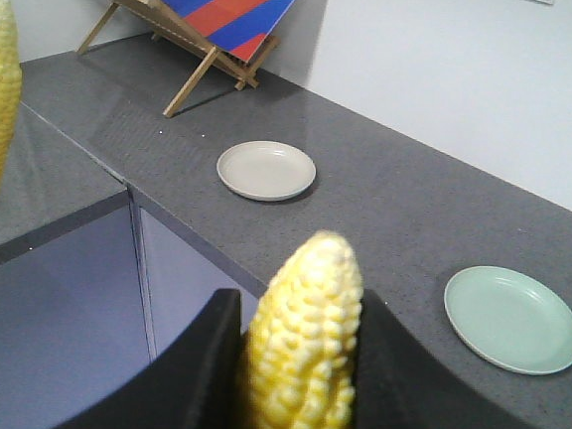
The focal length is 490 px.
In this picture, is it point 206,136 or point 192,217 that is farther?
point 206,136

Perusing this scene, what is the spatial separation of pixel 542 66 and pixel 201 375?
0.98 metres

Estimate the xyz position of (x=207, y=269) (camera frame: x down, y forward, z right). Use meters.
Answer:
(0.098, 0.877, -0.140)

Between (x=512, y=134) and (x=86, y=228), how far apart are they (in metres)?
0.83

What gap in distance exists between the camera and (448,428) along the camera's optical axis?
0.210 ft

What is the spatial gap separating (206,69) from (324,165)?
361 millimetres

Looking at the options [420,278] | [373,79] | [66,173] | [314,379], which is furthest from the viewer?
[373,79]

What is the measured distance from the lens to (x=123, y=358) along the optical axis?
1158mm

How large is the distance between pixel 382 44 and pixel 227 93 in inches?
15.59

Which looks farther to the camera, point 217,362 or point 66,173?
point 66,173

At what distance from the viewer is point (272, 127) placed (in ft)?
3.61

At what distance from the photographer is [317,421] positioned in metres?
0.07

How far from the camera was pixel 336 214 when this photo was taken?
871 millimetres

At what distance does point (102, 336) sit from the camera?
1.05m

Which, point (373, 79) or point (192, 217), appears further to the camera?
point (373, 79)

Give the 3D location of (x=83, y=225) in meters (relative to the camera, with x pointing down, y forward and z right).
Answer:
(0.020, 0.860, -0.348)

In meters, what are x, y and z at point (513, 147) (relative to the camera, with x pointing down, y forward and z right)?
(-0.135, 0.973, 0.457)

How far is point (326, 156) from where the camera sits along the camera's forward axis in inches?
40.17

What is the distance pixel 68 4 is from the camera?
4.124 ft

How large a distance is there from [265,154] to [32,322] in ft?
1.72

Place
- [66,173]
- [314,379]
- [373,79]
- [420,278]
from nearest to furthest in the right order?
1. [314,379]
2. [420,278]
3. [66,173]
4. [373,79]

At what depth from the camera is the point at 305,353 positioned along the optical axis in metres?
0.09

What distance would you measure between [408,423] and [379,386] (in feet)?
0.04
